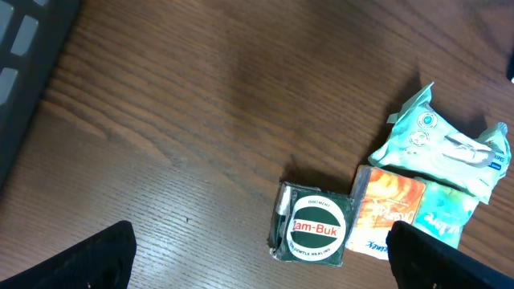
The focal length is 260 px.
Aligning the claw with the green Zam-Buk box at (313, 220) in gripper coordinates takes 4.6cm right and 7.8cm down.
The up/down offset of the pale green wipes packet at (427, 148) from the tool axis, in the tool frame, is 2.4cm down.
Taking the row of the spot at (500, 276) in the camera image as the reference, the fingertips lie above it.
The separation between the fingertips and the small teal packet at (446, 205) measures 20.3cm.
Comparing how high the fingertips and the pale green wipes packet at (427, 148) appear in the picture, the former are lower.
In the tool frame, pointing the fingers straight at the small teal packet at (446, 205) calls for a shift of 16.0cm right and 7.0cm down.
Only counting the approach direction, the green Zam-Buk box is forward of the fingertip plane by 9.5cm.
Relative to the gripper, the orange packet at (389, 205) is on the right.
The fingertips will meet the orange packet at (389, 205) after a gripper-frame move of 11.2cm right, 7.1cm down and 10.5cm forward.
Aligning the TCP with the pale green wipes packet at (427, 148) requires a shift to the right.
